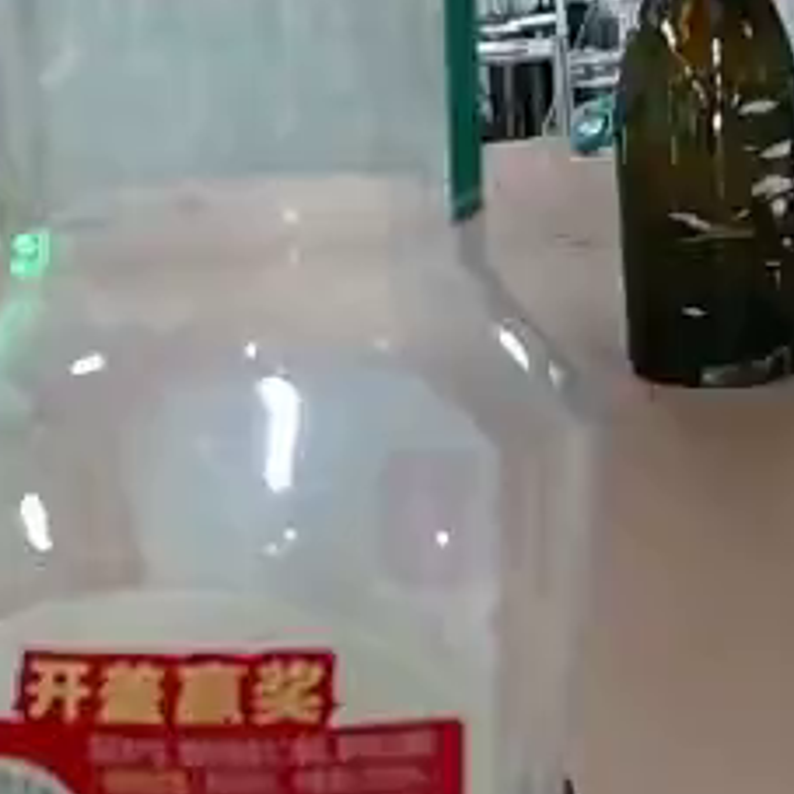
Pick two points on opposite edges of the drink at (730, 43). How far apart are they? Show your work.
Physical size ≈ 7.1 cm
Edge pixels: (627, 47), (788, 42)
Apparent size = sqrt((788 - 627)^2 + (47 - 42)^2) = 161 px
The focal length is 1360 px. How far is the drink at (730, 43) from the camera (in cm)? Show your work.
Depth = focal length * physical size / apparent size = 1360 * 7.1 / 161 = 60.0 cm
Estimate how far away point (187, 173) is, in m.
0.10
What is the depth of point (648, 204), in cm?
61.7
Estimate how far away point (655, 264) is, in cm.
61.8
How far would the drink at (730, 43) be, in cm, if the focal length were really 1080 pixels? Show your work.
Depth = focal length * physical size / apparent size = 1080 * 7.1 / 161 = 47.6 cm
